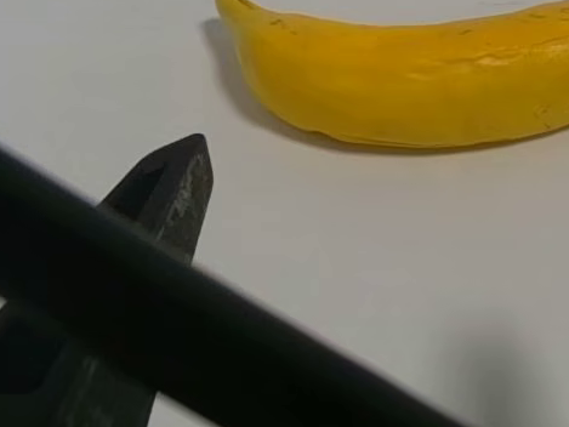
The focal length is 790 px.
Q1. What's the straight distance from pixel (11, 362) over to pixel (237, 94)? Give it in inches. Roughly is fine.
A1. 8 inches

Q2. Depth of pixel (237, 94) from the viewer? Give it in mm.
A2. 278 millimetres

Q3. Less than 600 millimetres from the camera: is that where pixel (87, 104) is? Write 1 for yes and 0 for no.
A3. 1

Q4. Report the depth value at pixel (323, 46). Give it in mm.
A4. 237 millimetres

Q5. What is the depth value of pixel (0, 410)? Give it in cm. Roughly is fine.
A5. 8 centimetres

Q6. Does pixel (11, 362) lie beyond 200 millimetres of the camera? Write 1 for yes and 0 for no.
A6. 0

